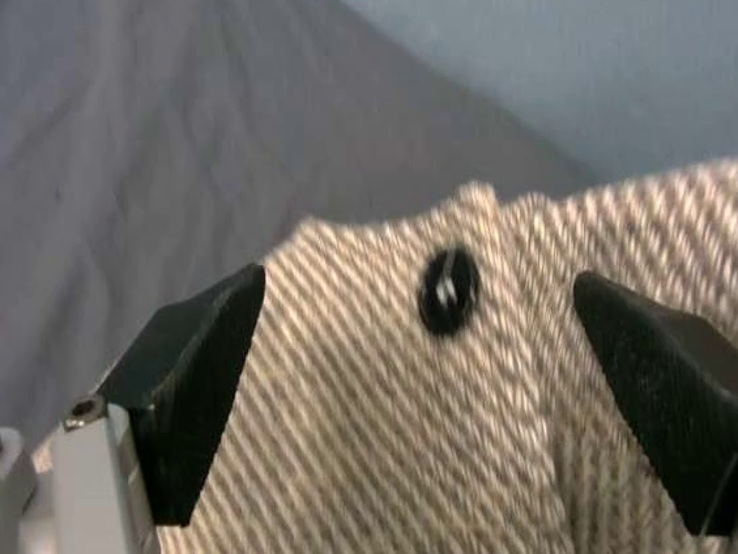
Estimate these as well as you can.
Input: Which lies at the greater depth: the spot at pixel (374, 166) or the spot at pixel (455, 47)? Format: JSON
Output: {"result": "spot at pixel (455, 47)"}
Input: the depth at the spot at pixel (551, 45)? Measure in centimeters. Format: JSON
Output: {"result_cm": 38.0}
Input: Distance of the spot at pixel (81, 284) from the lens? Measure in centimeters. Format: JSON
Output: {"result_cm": 26.2}
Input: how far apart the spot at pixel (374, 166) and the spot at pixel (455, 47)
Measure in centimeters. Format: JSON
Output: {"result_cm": 14.6}
